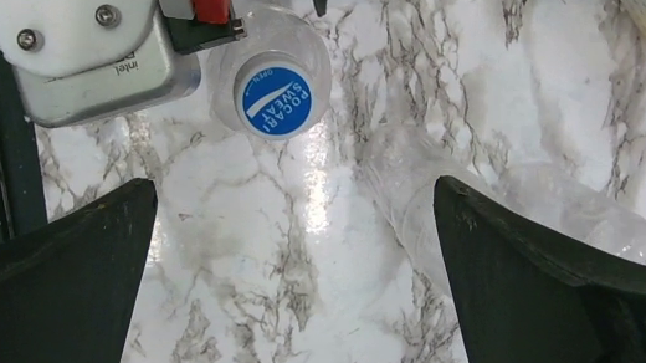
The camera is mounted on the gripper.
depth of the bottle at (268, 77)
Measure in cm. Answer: 17.1
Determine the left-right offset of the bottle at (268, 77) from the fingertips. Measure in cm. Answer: 0.9 left
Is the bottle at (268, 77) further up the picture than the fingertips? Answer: yes
